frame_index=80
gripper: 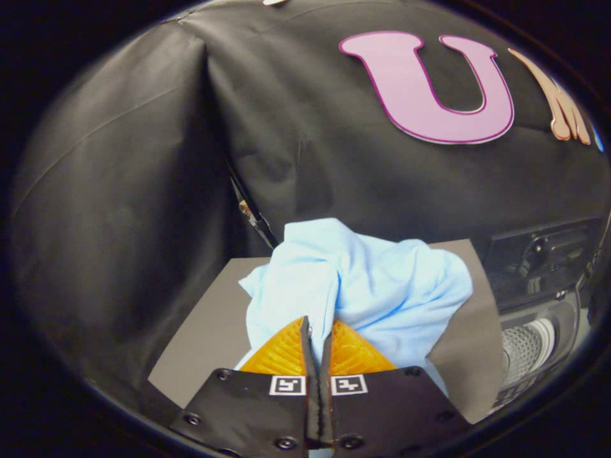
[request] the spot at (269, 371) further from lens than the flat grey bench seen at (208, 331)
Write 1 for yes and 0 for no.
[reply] 0
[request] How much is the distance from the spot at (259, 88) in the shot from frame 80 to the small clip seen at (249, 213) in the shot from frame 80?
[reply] about 30.8cm
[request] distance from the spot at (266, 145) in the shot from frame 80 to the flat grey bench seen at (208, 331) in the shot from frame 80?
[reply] about 37.0cm
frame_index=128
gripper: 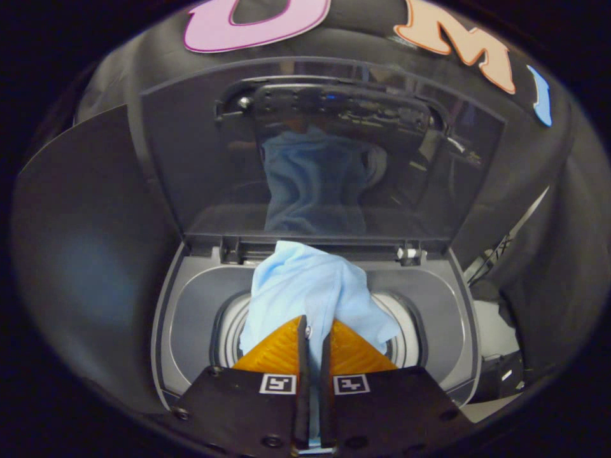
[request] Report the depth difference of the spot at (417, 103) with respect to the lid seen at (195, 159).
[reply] about -5.1cm
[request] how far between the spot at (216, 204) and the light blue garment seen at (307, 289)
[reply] about 14.5cm
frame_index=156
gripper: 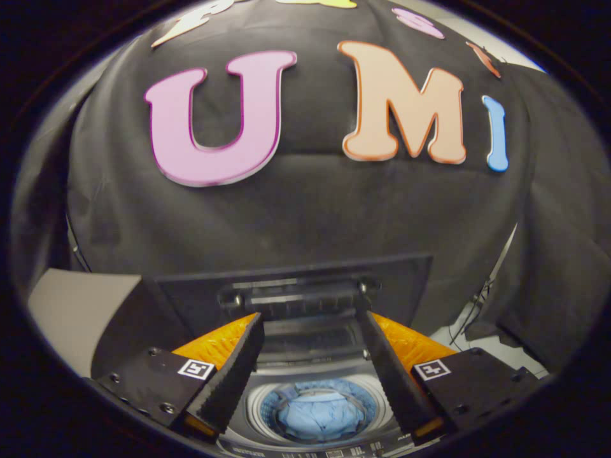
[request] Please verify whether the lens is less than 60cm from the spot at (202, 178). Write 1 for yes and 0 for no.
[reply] 1
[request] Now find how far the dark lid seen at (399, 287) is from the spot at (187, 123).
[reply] about 44.8cm
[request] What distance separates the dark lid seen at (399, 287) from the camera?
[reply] about 23.9cm
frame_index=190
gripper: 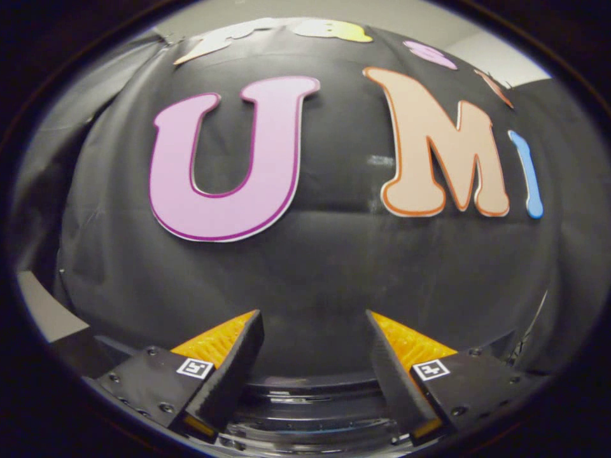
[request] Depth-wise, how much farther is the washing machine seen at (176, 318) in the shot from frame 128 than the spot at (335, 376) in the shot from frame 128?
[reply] about 9.8cm
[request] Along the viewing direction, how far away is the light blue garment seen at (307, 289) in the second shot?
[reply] about 14.6cm
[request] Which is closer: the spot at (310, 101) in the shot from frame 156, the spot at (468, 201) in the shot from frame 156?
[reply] the spot at (310, 101) in the shot from frame 156
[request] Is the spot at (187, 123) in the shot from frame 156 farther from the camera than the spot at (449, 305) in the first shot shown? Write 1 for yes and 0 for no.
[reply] 1
